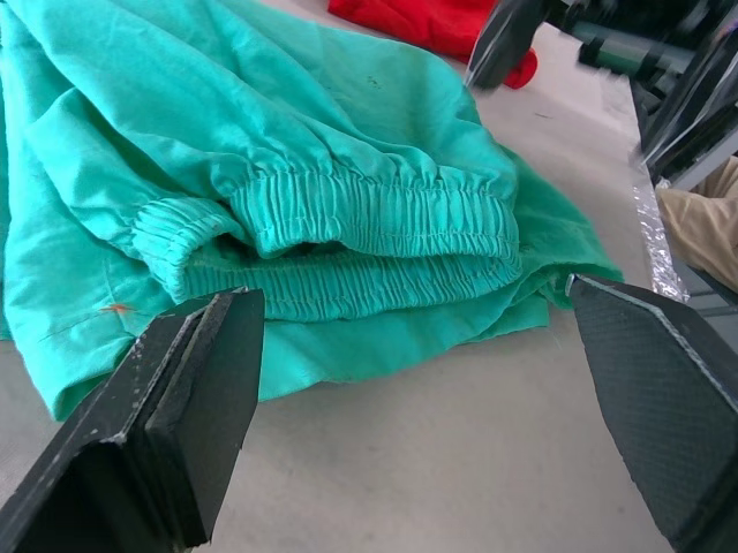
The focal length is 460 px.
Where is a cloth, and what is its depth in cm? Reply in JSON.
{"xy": [203, 146], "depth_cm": 13.1}
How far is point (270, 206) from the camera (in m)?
0.128
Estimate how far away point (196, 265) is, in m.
0.124
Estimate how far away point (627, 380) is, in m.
0.078
